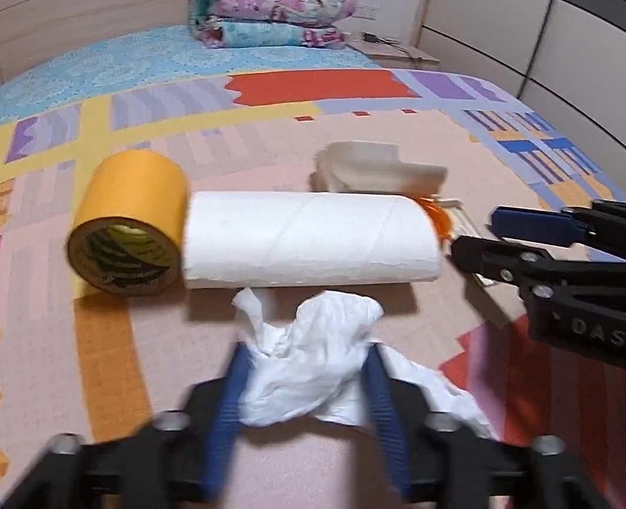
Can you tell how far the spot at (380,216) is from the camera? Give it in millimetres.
Looks like 141 millimetres.
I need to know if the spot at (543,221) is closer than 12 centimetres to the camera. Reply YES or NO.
NO
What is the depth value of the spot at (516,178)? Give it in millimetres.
253 millimetres.
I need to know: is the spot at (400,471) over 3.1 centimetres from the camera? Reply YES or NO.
YES
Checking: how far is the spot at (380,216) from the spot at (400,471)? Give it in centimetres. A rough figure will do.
About 10 centimetres.
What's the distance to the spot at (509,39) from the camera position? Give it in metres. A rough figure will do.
1.44 metres from the camera.
